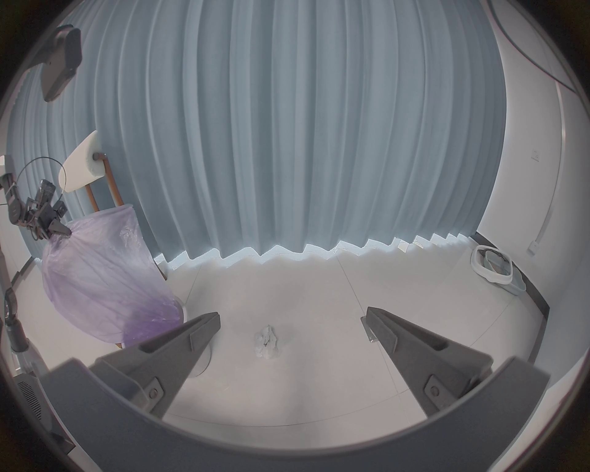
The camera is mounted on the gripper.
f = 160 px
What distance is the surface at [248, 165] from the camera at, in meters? 0.600
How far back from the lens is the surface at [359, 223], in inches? 32.2
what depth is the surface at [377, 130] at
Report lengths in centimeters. 54.9
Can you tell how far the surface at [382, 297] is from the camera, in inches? 24.4
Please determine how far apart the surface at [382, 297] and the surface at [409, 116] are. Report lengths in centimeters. 81.4
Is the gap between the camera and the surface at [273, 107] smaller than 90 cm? yep
